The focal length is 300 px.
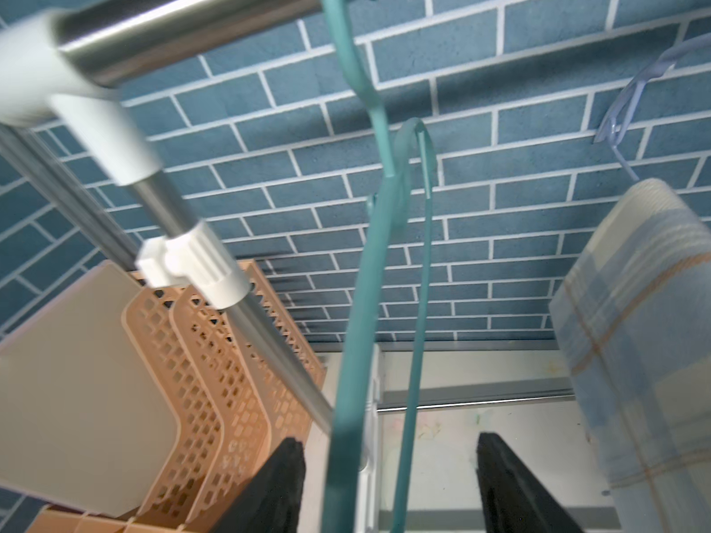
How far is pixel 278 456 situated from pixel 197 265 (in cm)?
12.9

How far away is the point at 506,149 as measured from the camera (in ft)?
1.10

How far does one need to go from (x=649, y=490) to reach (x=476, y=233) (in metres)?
0.30

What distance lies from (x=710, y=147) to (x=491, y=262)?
0.25m

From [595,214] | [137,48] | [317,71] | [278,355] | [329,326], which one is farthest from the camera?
[329,326]

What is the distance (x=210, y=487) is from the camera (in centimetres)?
42.0

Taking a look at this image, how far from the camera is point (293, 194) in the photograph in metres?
0.44

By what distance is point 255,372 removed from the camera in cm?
41.0

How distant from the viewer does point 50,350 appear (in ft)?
1.27

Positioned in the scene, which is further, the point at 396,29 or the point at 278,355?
the point at 396,29

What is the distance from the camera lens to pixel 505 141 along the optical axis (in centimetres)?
33.0

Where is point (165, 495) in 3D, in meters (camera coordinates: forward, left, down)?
(0.444, 0.269, 0.305)

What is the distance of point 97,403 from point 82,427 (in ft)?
0.09

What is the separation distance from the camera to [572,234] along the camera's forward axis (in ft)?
1.26

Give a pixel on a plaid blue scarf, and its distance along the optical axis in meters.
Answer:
(671, 346), 0.185 meters

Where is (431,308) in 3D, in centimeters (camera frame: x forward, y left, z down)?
(53.2, -14.1, 7.1)

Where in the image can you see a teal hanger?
(362,300)

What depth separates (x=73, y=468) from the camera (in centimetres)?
38.7

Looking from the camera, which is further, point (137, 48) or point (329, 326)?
point (329, 326)
